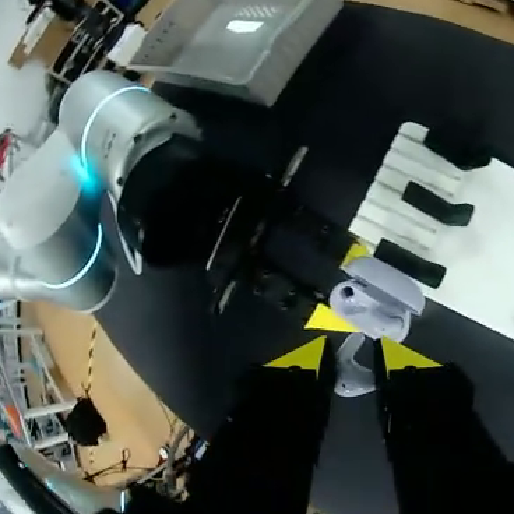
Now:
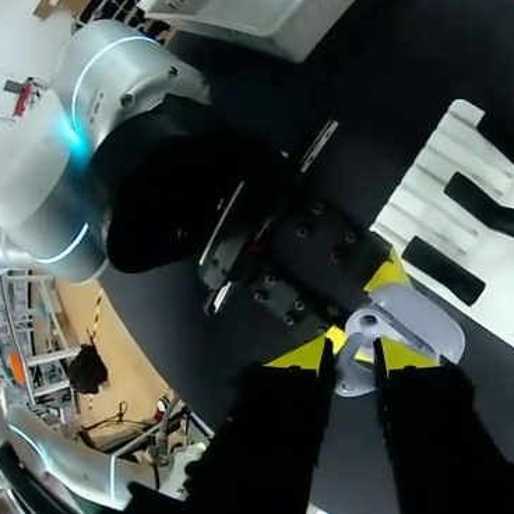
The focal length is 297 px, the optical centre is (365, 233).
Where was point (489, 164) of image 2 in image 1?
[439, 172]
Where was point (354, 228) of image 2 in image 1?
[328, 223]
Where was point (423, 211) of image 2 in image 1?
[388, 219]
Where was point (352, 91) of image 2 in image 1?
[318, 126]
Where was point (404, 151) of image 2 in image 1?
[365, 170]
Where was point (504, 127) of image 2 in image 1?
[446, 138]
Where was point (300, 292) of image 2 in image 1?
[291, 282]
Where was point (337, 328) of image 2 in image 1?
[323, 306]
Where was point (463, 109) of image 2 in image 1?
[411, 130]
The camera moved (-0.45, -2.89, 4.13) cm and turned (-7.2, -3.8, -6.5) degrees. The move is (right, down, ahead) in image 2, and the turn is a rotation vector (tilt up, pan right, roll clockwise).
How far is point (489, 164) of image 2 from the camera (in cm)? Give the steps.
In image 1: (439, 172)
Lens distortion: too large to triangulate
Depth ≈ 23.1 cm
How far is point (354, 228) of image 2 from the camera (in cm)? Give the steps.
In image 1: (328, 223)
Lens distortion: small
Without the rotation = (328, 223) rotated by (7.2, 3.8, 6.5) degrees = (351, 182)
Shift in y = 182 − 228 = -46 px
Pixels from centre = 182 − 233 = -51 px
Depth = (focal length × move down − pixels from centre × move ahead) ÷ shift = (297 × (-2.89) − (-51) × 4.13) ÷ (-46) = (-858.33 − (-210.63)) ÷ (-46) = -647.7 ÷ (-46) = 14.1 cm
